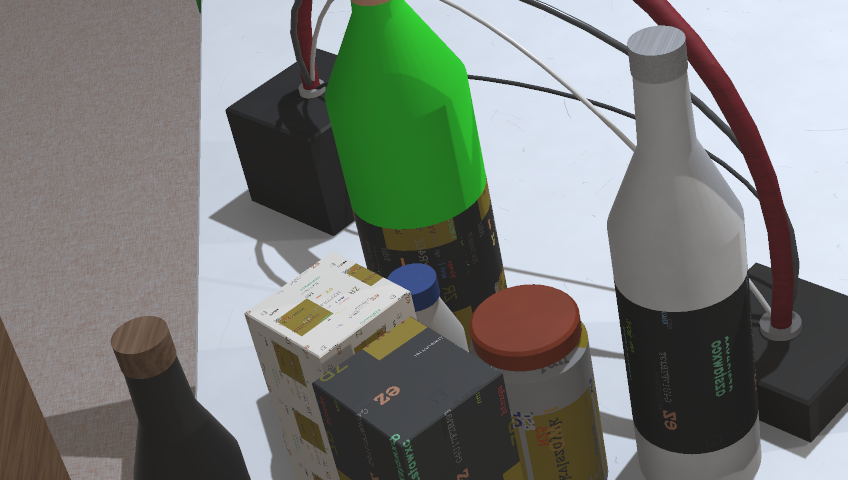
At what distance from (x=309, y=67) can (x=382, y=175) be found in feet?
1.007

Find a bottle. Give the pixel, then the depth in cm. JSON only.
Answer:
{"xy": [682, 284], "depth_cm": 87.0}

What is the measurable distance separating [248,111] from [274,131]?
0.036 meters

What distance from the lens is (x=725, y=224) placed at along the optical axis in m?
0.864

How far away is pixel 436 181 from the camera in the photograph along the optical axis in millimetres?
964

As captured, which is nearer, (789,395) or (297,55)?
(789,395)

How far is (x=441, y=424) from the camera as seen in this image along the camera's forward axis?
780 mm

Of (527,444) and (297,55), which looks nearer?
(527,444)

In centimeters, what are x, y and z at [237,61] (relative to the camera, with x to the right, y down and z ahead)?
(-17.8, -17.0, 151.9)

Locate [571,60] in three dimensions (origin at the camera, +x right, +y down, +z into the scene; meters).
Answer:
(0.130, -0.159, 1.411)

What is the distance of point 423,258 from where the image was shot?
0.994 m

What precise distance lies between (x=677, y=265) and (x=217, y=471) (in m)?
0.271

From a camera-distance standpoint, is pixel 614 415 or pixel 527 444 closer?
pixel 527 444

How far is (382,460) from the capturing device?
794 millimetres

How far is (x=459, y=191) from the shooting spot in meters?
0.977

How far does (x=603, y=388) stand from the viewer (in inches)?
41.90

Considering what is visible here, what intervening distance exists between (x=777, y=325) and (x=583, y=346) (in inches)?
6.46

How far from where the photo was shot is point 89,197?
2725 millimetres
